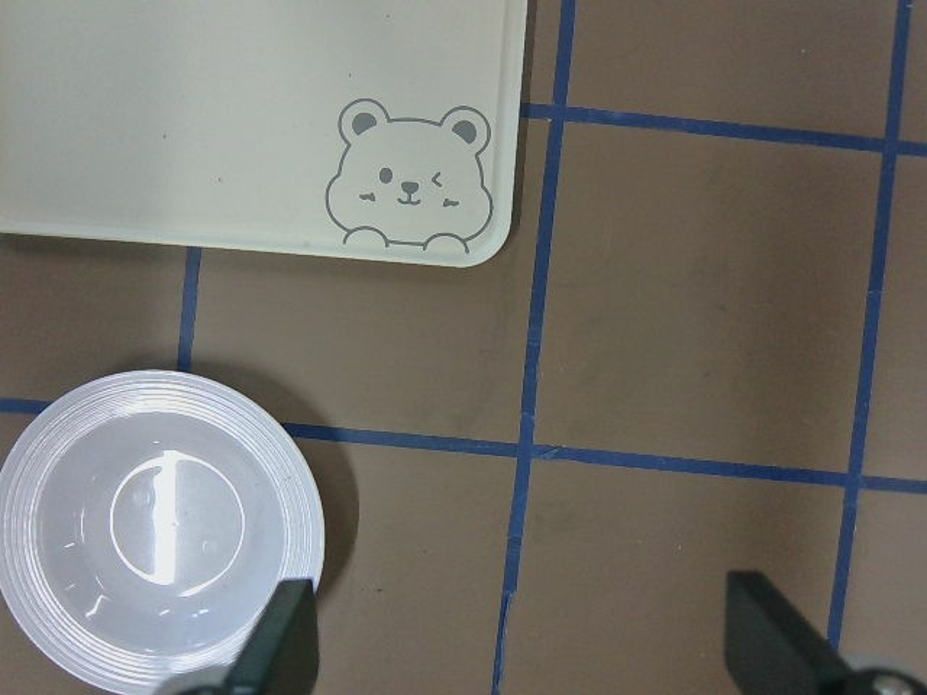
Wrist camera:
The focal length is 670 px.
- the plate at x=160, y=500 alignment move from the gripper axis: left 9.0 inches and down 3.1 inches
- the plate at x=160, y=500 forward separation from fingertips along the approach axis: 12.1 inches
